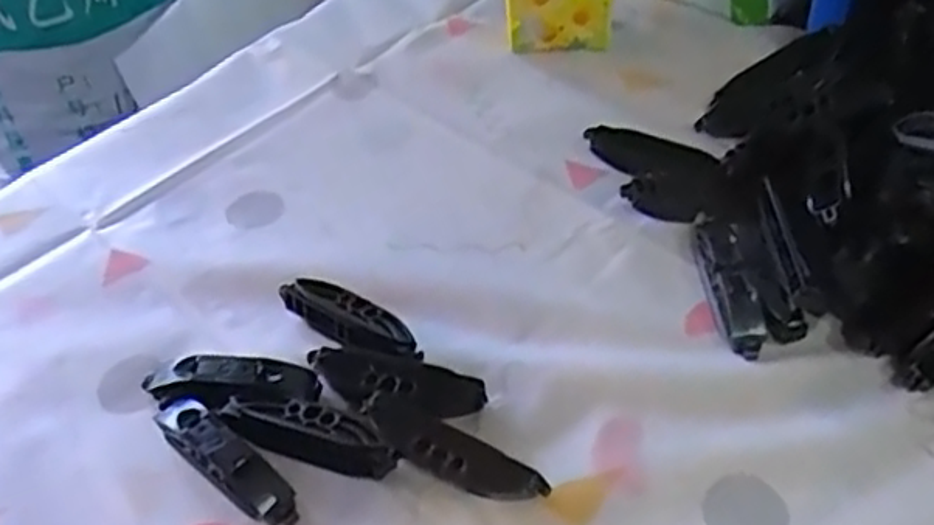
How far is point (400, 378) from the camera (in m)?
0.378
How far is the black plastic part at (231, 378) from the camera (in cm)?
39.2
